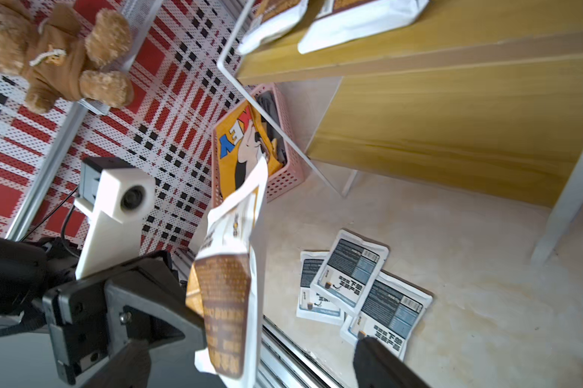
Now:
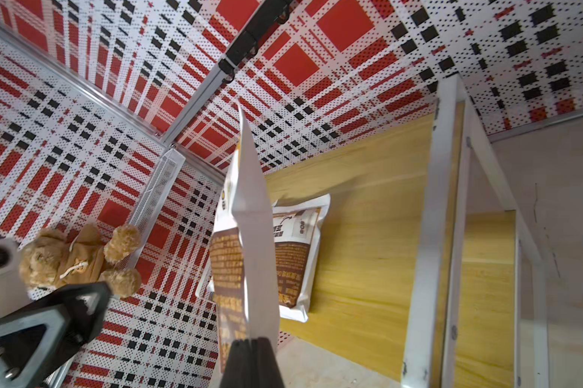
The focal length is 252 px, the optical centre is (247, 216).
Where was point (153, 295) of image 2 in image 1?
[143, 128]
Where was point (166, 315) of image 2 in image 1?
[157, 154]
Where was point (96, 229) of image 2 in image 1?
[73, 17]
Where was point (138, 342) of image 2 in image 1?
hidden
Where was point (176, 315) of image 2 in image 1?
[168, 157]
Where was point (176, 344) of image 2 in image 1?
[166, 186]
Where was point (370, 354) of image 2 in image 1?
[538, 19]
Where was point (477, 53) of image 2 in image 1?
out of view
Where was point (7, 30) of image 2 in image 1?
out of view
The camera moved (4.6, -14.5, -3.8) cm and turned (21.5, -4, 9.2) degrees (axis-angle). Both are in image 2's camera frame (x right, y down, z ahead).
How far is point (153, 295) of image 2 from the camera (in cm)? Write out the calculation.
Same point in image 1: (143, 128)
Lens distortion: small, but non-square pixels can throw off triangulation
Depth by eye ≈ 82.6 cm
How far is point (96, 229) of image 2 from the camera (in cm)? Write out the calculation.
Same point in image 1: (73, 17)
Lens distortion: small, but non-square pixels can throw off triangulation
Depth by eye ≈ 68.8 cm
